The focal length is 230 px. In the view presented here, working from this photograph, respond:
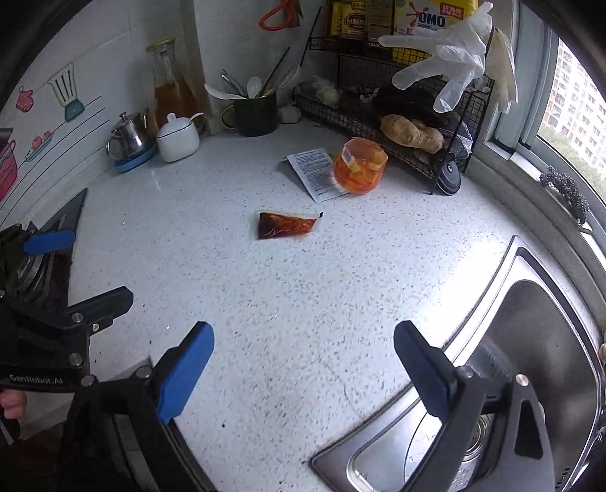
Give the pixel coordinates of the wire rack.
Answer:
[398, 110]

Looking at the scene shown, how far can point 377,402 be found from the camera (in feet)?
0.512

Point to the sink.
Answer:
(538, 341)

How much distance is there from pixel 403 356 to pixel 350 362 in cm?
9.7

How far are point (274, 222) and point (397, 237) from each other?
0.146 meters

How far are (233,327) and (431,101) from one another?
41.0 cm

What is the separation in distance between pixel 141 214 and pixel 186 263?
0.522 ft

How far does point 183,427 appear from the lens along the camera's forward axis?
14.0cm

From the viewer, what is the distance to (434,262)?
23.6 centimetres

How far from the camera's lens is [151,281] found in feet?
0.745

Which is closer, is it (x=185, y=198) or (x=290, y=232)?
(x=290, y=232)

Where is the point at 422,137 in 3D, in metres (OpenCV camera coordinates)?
(0.164, -0.170, 0.261)

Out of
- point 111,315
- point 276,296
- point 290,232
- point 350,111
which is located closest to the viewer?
point 111,315

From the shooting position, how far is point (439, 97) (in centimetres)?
18.6

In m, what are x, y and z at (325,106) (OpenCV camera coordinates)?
(0.042, -0.307, 0.394)

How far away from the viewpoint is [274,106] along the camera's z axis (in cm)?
39.3

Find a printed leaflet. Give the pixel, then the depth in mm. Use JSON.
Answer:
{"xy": [315, 173], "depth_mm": 312}

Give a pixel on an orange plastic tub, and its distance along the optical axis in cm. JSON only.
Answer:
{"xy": [360, 167], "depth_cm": 26.0}

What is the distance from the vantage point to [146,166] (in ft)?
1.298

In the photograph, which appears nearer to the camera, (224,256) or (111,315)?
(111,315)

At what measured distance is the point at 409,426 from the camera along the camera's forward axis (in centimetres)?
14.2
